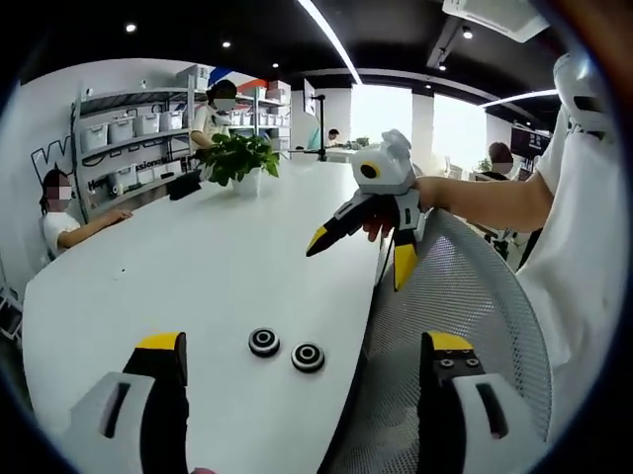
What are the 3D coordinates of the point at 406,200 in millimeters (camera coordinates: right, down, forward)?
(121, -50, 245)

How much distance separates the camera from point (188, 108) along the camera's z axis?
182.7cm

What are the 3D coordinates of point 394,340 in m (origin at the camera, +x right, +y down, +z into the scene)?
(0.118, 0.144, 0.261)

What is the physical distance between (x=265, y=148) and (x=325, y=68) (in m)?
4.73

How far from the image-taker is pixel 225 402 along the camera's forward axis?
7.23 inches

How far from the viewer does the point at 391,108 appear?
444.6 cm

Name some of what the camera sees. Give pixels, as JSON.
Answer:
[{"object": "grey mesh chair", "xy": [445, 296]}]

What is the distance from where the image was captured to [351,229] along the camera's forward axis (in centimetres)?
30.5

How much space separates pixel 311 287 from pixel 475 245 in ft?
0.94

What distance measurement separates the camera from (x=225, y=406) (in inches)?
7.03

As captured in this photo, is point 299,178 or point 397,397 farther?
point 299,178

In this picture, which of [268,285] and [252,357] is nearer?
[252,357]

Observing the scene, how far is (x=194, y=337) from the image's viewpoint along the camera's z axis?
0.878 feet

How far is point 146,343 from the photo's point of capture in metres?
0.07

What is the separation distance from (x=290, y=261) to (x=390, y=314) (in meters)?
0.24

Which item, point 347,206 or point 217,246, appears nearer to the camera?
point 347,206

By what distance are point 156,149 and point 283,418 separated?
321.6cm

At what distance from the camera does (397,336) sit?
0.26 m
